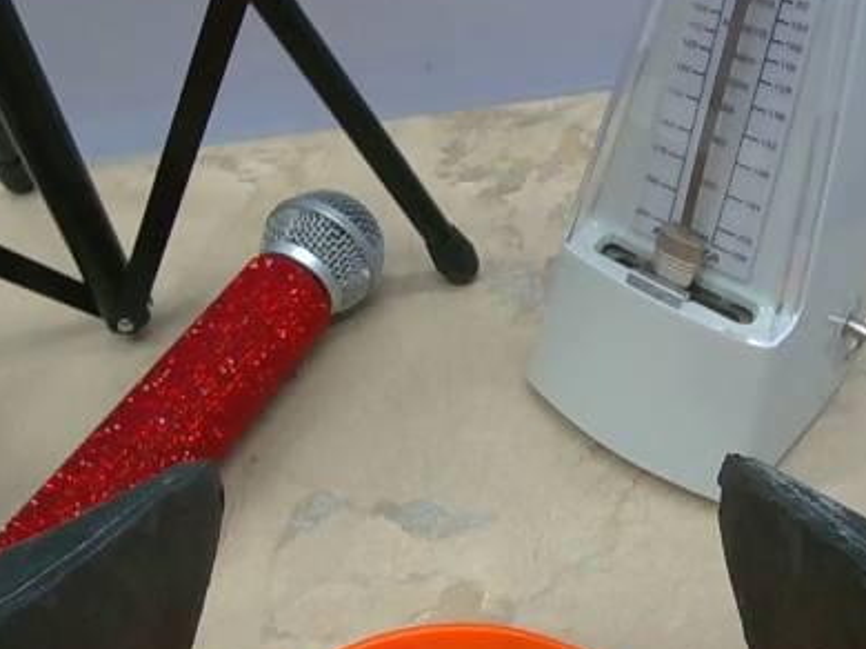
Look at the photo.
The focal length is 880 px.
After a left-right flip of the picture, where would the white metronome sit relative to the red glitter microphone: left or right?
Left
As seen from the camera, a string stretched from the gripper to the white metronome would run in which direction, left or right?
Right
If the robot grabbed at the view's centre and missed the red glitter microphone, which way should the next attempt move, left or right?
Left
